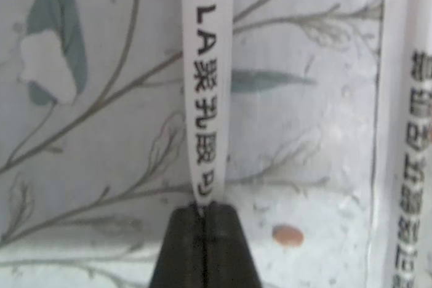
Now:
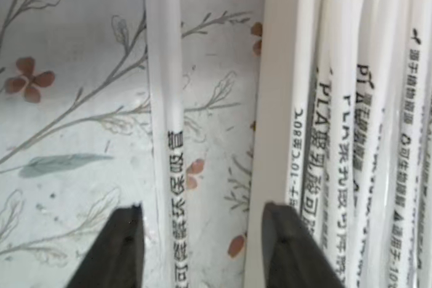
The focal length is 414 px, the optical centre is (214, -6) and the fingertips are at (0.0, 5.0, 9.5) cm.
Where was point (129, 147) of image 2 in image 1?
[342, 69]
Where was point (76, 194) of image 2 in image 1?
[258, 128]
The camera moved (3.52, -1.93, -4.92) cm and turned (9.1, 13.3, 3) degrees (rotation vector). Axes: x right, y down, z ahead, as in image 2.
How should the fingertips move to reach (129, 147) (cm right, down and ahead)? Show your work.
Same point in image 1: (342, 69)
Lens distortion: small
With the camera's turn undone = (342, 69) rotated by (-9.1, -13.3, -3) degrees = (250, 130)
Disparity in x = 250 - 129 = 121 px
Pixels from centre = 250 - 214 = 36 px
Depth = (focal length × move right - pixels from centre × move ahead) / disparity = (414 × 3.52 - 36 × (-4.92)) / 121 = (1457.28 - (-177.12)) / 121 = 1634.4 / 121 = 13.5 cm
Right of the camera ≈ -2.8 cm
Down from the camera ≈ 4.7 cm
From the fingertips = (right, down, depth) - fingertips = (-2.8, 4.7, 13.5) - (0.0, 5.0, 9.5) = (-2.8, -0.3, 4.0) cm
Between the fingers? no
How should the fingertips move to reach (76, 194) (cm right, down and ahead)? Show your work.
Same point in image 1: (258, 128)
Lens distortion: small
With the camera's turn undone = (258, 128) rotated by (-9.1, -13.3, -3) degrees = (170, 205)
Disparity in x = 170 - 76 = 94 px
Pixels from centre = 170 - 214 = -44 px
Depth = (focal length × move right - pixels from centre × move ahead) / disparity = (414 × 3.52 - (-44) × (-4.92)) / 94 = (1457.28 - 216.48) / 94 = 1240.8 / 94 = 13.2 cm
Right of the camera ≈ -4.4 cm
Down from the camera ≈ 6.0 cm
From the fingertips = (right, down, depth) - fingertips = (-4.4, 6.0, 13.2) - (0.0, 5.0, 9.5) = (-4.4, 1.0, 3.7) cm
Between the fingers? no
